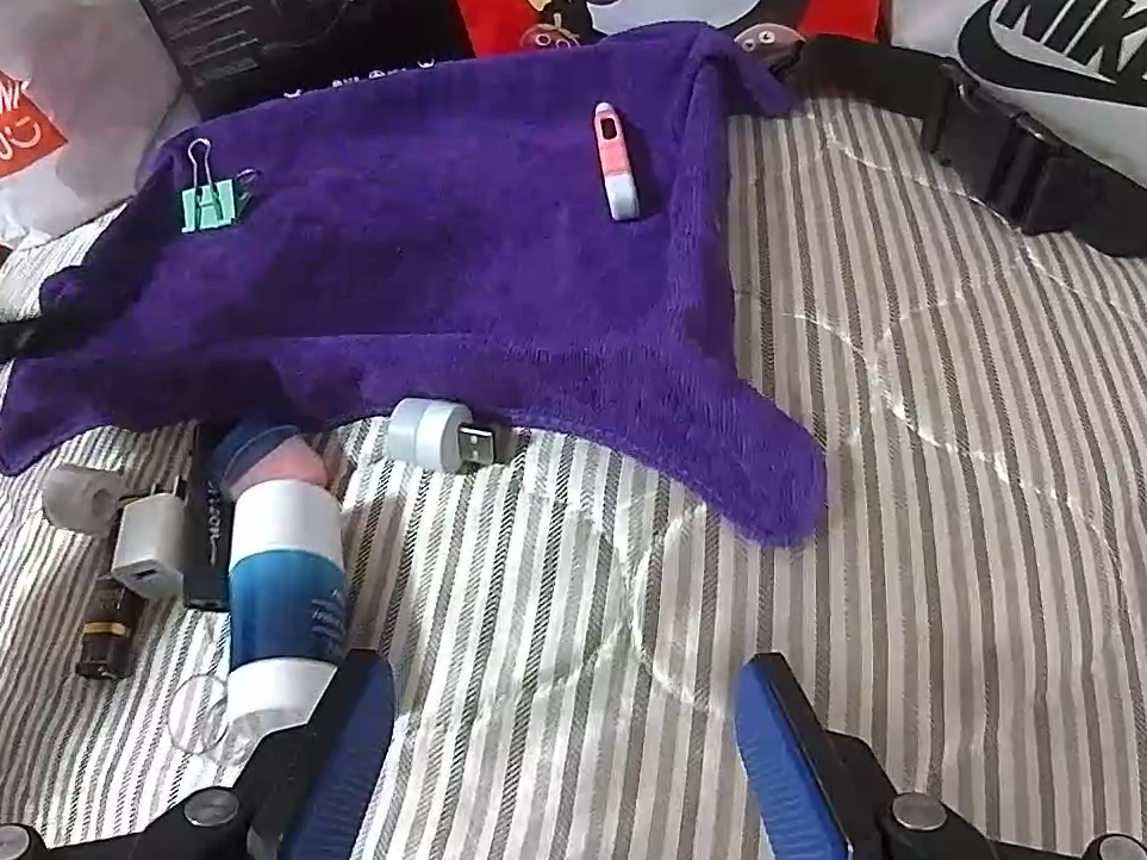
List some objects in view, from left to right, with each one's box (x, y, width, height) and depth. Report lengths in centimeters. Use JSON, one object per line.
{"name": "brown glass vial", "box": [75, 573, 72, 108], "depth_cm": 23.3}
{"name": "white charger", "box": [111, 491, 74, 112], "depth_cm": 22.5}
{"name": "green binder clip", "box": [181, 137, 76, 96], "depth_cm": 36.0}
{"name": "blue and white bottle", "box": [226, 480, 123, 256], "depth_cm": 19.6}

